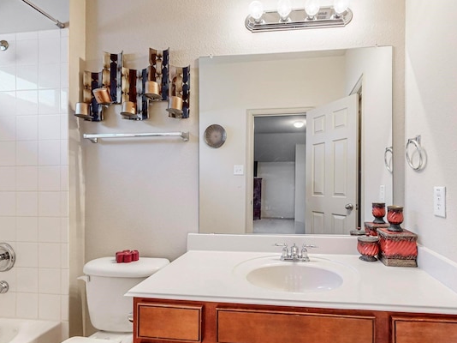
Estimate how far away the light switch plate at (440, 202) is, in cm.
111.2
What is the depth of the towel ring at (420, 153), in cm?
133.1
